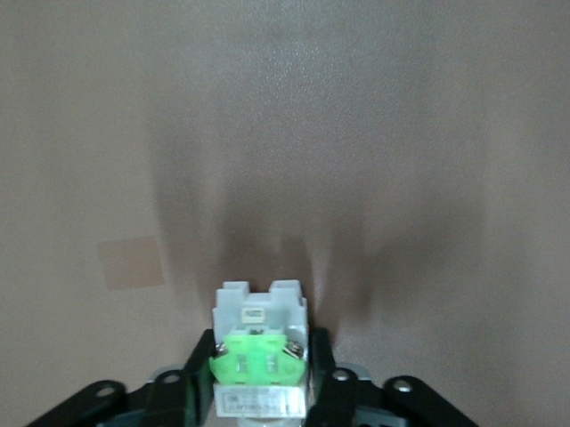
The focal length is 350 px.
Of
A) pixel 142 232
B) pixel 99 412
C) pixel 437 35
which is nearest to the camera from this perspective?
pixel 99 412

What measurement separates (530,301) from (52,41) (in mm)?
227

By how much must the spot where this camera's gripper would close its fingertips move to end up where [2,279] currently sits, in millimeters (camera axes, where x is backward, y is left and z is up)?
(-1, 128, 32)

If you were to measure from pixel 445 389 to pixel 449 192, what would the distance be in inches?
3.37

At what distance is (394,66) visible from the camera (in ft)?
0.433

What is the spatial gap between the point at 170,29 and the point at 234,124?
4.6 cm

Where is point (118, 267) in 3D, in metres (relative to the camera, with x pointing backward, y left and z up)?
(-0.158, 0.077, -0.023)

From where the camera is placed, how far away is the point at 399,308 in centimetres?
14.6

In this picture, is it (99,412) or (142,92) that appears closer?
(99,412)

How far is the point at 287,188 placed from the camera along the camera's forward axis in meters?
0.144

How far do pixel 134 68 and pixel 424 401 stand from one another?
162 mm

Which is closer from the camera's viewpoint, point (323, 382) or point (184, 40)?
point (323, 382)

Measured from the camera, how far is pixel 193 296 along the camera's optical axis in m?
0.156

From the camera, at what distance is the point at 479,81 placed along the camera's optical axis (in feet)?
0.425

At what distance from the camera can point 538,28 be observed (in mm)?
125

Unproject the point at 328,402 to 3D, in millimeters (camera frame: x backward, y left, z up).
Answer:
(-97, -11, -52)

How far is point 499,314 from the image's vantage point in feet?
0.464

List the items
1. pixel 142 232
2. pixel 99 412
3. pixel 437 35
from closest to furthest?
pixel 99 412 → pixel 437 35 → pixel 142 232

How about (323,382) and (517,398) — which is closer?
(323,382)

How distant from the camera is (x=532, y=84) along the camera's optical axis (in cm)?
12.8

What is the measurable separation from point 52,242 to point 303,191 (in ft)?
0.392

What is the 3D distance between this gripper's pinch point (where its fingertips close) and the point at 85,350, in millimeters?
88

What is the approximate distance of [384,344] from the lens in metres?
0.149

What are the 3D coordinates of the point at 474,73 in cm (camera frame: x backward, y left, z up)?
(-12.9, -7.0, 5.5)

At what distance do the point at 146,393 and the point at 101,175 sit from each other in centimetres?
9.4

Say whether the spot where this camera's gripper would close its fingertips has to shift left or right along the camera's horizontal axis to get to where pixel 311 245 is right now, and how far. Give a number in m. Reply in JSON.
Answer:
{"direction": "right", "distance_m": 0.020}
